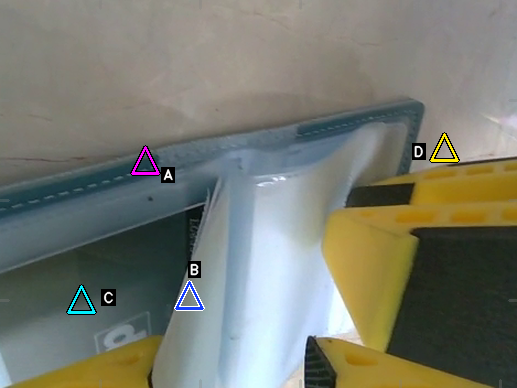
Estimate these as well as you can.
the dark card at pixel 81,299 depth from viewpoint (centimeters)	10
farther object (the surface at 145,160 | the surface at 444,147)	surface at 444,147
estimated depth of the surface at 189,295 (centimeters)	10
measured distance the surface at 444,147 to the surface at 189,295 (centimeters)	13
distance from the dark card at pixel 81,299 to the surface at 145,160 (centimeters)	4
